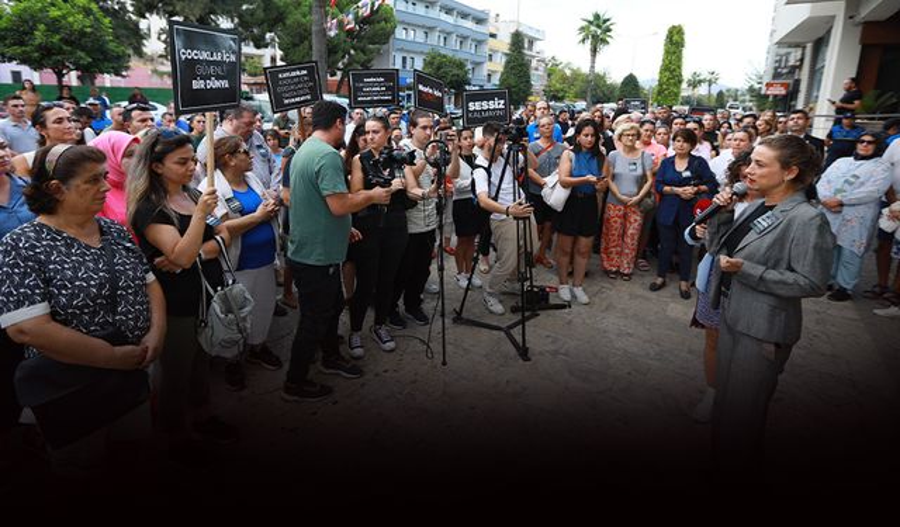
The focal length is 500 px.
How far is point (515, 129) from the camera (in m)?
4.387
